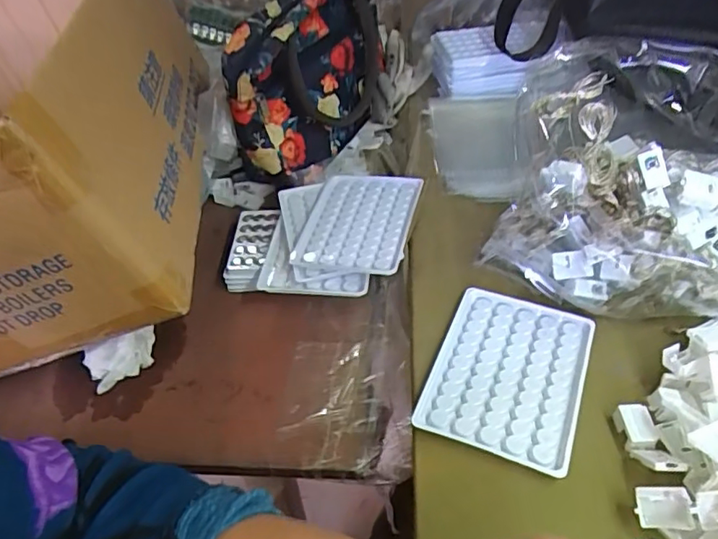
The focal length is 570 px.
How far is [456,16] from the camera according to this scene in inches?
29.63

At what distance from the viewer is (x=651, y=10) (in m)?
0.539

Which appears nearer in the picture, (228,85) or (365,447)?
(365,447)

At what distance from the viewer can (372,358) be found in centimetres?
45.2

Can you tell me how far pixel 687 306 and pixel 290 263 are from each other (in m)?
0.306

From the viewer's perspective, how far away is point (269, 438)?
406mm

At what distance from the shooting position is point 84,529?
301 millimetres

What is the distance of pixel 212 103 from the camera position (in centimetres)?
54.0

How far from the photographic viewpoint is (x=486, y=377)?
37.8cm

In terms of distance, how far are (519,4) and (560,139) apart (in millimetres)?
382

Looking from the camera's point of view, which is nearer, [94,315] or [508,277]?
[94,315]

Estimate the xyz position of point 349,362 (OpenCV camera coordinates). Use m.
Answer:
(-0.007, 0.074, 0.451)

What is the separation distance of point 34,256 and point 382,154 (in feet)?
1.287

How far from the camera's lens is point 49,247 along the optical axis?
340 millimetres

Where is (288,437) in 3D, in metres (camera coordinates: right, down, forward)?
(-0.050, 0.120, 0.406)

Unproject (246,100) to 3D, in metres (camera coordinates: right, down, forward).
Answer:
(-0.101, -0.153, 0.511)

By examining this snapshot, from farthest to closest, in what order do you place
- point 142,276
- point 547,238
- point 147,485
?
point 547,238
point 142,276
point 147,485

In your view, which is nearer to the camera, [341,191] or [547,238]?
[547,238]

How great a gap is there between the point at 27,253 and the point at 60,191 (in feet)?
0.174

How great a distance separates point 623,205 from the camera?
38.9 centimetres

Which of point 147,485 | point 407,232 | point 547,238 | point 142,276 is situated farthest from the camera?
point 407,232

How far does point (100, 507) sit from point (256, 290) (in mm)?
217

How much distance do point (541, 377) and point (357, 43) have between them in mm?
426
